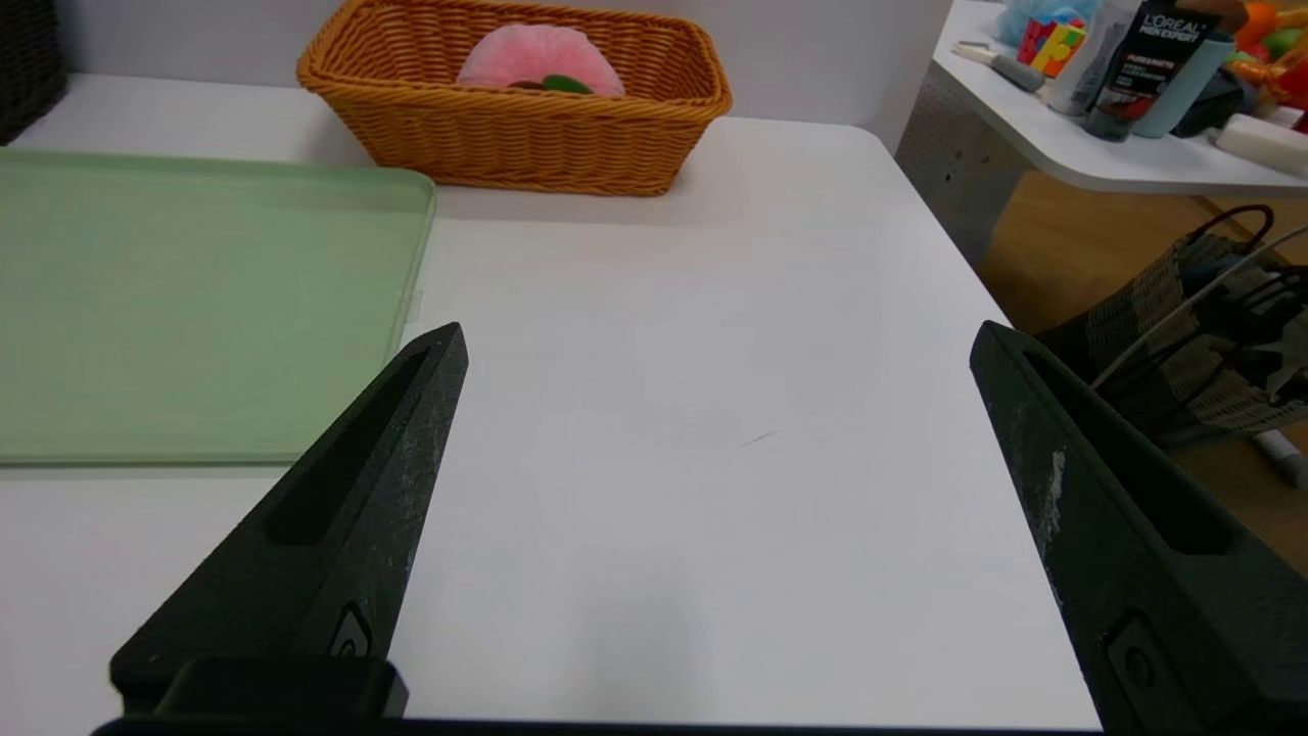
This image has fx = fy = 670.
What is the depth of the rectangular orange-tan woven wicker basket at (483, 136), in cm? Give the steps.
Actual size ≈ 27.4 cm
Edge pixels: (298, 78), (724, 113)
Apparent size = sqrt((724 - 298)^2 + (113 - 78)^2) = 427 px
Distance from the camera = focal length * actual size / apparent size = 670 * 27.4 / 427 = 43.0 cm
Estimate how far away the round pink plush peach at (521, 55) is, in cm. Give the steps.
Actual size ≈ 9.5 cm
Edge pixels: (471, 52), (608, 62)
Apparent size = sqrt((608 - 471)^2 + (62 - 52)^2) = 137 px
Distance from the camera = focal length * actual size / apparent size = 670 * 9.5 / 137 = 46.5 cm
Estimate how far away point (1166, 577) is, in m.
0.069
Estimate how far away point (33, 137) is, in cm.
48.3
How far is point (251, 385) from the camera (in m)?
0.342
